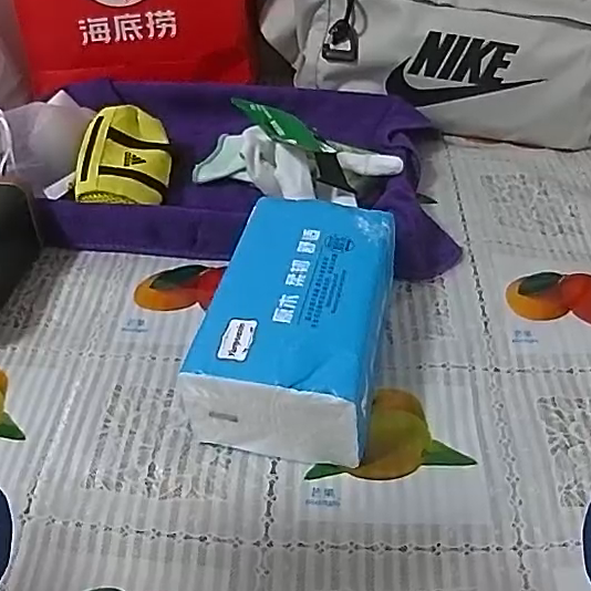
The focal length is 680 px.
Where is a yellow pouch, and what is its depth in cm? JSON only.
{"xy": [121, 165], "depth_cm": 49.9}
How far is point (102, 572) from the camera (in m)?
0.30
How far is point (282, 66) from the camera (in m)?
0.69
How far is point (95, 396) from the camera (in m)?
0.38
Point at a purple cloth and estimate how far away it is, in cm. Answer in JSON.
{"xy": [201, 220], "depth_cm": 45.5}
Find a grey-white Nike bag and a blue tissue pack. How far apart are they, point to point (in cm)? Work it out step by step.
Grey-white Nike bag: pixel (508, 40), depth ≈ 54.6 cm
Blue tissue pack: pixel (281, 360), depth ≈ 32.4 cm
Gap across the image ≈ 31.5 cm
Depth gap = 54.6 − 32.4 = 22.2 cm
Total distance = √(gap across the image² + depth gap²) = √(31.5² + 22.2²) = 38.5 cm
